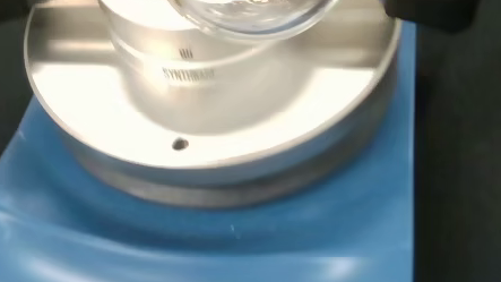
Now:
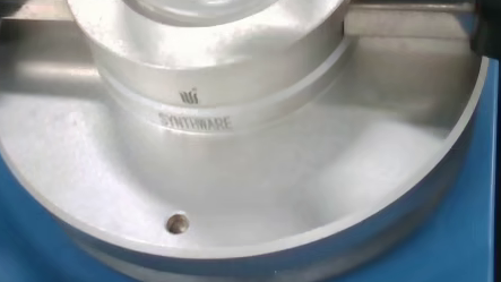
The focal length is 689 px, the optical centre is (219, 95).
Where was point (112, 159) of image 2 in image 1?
[127, 104]
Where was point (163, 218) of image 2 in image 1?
[169, 141]
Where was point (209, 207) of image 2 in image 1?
[203, 133]
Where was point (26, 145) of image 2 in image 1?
[60, 98]
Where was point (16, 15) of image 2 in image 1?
[49, 3]
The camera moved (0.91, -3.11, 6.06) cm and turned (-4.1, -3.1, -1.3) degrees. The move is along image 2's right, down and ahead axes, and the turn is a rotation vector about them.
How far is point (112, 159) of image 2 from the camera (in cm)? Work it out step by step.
Match in image 1: (127, 104)
Lens distortion: small
Without the rotation = (127, 104) rotated by (4.1, 3.1, 1.3) degrees = (165, 53)
Parallax in y = 53 - 159 = -106 px
Pixels from centre = 53 - 95 = -42 px
Depth = (focal length · move down - pixels from centre · move ahead) / parallax = (689 · (-3.11) - (-42) · 6.06) / (-106) = (-2142.79 - (-254.52)) / (-106) = -1888.27 / (-106) = 17.8 cm
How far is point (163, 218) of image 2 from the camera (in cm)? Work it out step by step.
Match in image 1: (169, 141)
Lens distortion: small
Without the rotation = (169, 141) rotated by (4.1, 3.1, 1.3) degrees = (206, 91)
Parallax in y = 91 - 218 = -127 px
Pixels from centre = 91 - 95 = -4 px
Depth = (focal length · move down - pixels from centre · move ahead) / parallax = (689 · (-3.11) - (-4) · 6.06) / (-127) = (-2142.79 - (-24.24)) / (-127) = -2118.55 / (-127) = 16.7 cm
